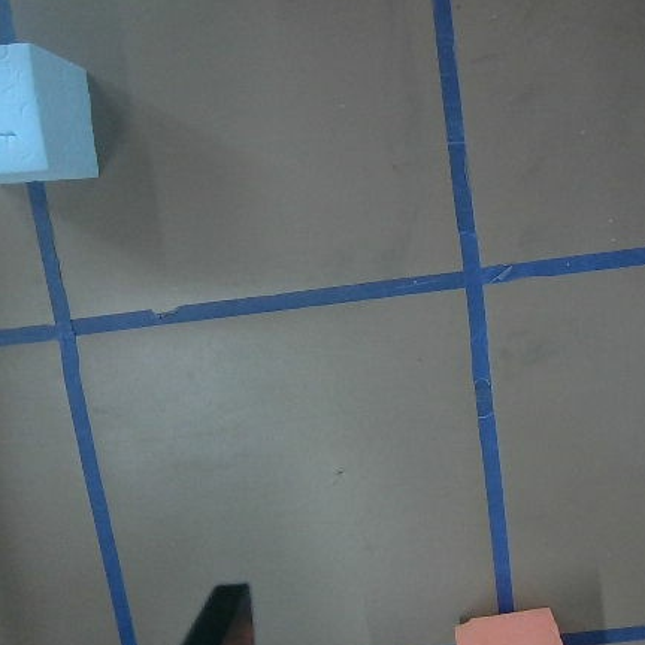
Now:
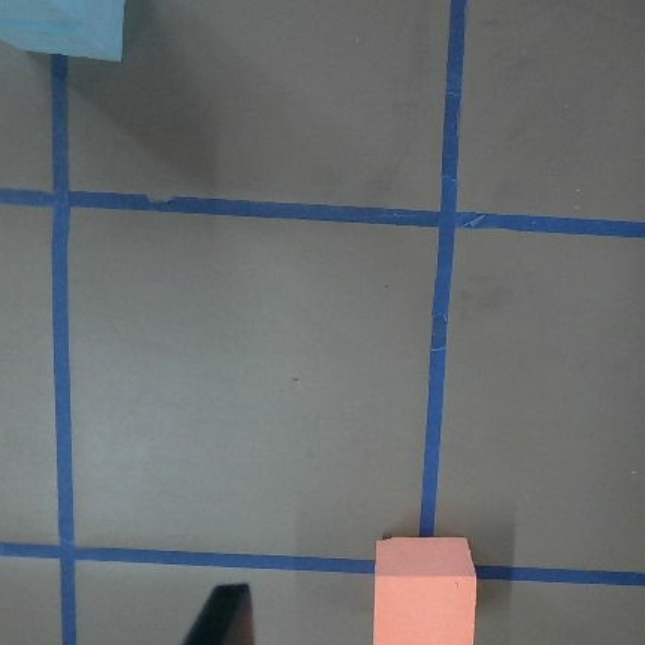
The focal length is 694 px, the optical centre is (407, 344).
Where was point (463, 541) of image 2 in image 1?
[547, 611]
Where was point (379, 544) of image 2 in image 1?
[458, 629]
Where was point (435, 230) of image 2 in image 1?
[461, 292]
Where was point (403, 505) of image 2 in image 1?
[477, 583]
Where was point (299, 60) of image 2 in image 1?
[283, 138]
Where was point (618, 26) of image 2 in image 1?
[626, 33]
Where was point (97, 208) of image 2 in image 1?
[103, 332]
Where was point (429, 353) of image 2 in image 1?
[477, 422]
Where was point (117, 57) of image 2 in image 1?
[94, 173]
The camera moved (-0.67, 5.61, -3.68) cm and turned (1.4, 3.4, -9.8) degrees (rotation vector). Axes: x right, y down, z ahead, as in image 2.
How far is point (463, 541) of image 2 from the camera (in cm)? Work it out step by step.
Same point in image 1: (547, 611)
Lens distortion: small
With the camera's turn undone = (547, 611) rotated by (-1.4, -3.4, 9.8) degrees = (457, 645)
Disparity in y = 645 - 541 = 104 px
Pixels from centre = 645 - 344 = 301 px
Depth = (focal length * move down - pixels from centre * move ahead) / disparity = (694 * 5.61 - 301 * (-3.68)) / 104 = (3893.34 - (-1107.68)) / 104 = 5001.02 / 104 = 48.1 cm
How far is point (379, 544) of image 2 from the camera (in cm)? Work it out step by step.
Same point in image 1: (458, 629)
Lens distortion: small
With the camera's turn undone = (458, 629) rotated by (-1.4, -3.4, 9.8) degrees = (366, 650)
Disparity in y = 650 - 544 = 106 px
Pixels from centre = 650 - 344 = 306 px
Depth = (focal length * move down - pixels from centre * move ahead) / disparity = (694 * 5.61 - 306 * (-3.68)) / 106 = (3893.34 - (-1126.08)) / 106 = 5019.42 / 106 = 47.4 cm
